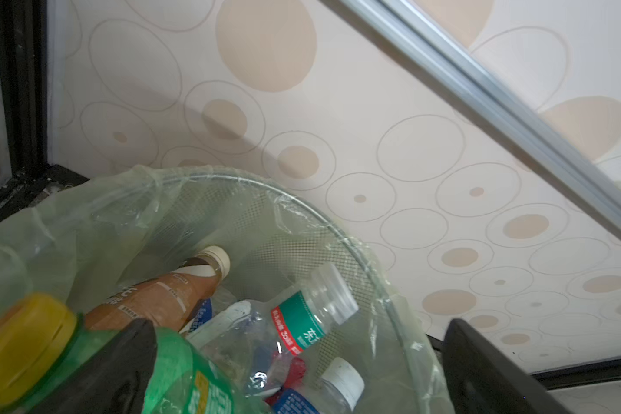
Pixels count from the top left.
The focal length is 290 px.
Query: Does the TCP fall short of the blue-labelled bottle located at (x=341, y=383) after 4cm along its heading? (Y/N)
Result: Y
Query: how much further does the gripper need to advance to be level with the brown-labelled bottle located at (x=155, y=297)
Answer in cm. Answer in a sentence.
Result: The remaining forward travel before the fingers are even with the brown-labelled bottle located at (x=155, y=297) is 7.3cm.
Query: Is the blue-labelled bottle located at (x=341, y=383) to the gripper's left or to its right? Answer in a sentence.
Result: In this image, the blue-labelled bottle located at (x=341, y=383) sits on the gripper's right.
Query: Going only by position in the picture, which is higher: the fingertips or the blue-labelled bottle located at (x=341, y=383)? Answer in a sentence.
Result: In the picture, the fingertips appear higher than the blue-labelled bottle located at (x=341, y=383).
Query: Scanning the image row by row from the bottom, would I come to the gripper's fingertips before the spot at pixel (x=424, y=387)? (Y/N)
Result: N.
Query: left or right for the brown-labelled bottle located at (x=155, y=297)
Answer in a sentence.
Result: For alignment with the brown-labelled bottle located at (x=155, y=297), the direction of travel is left.
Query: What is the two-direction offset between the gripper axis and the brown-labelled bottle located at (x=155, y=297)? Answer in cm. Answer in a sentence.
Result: In the tool frame, pointing the fingers straight at the brown-labelled bottle located at (x=155, y=297) calls for a shift of 9.0cm to the left and 6.4cm down.
